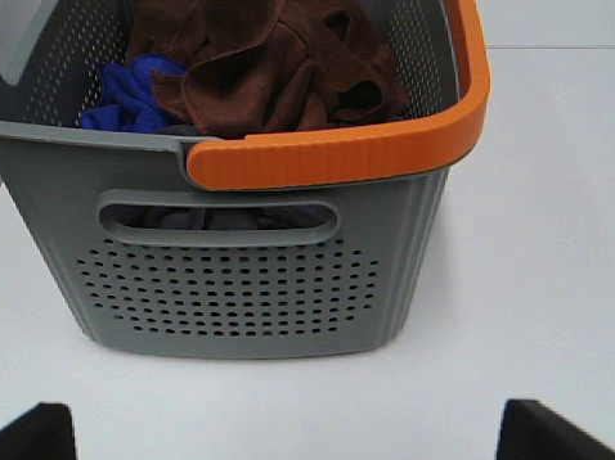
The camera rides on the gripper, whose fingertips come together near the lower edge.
Prompt: find the forward offset of the grey perforated basket at (251, 275) from the fingertips along the gripper's pointing direction
Use metres. Tell me briefly.
Response: Approximately 0.230 m.

Prompt: For this frame, decide whether the end effector is aligned with the grey perforated basket at (251, 275) to within 0.026 m.
Response: No

Prompt: The gripper tips — how far from the dark brown towel at (282, 66)? Use metres. Answer in a sentence.
Response: It measures 0.350 m.

Prompt: Is the tool tip left of the blue cloth at (128, 94)?
Response: No

Prompt: If the end effector travels 0.2 m straight along where it's pointed, does it stop short of the blue cloth at (128, 94)?
Response: Yes

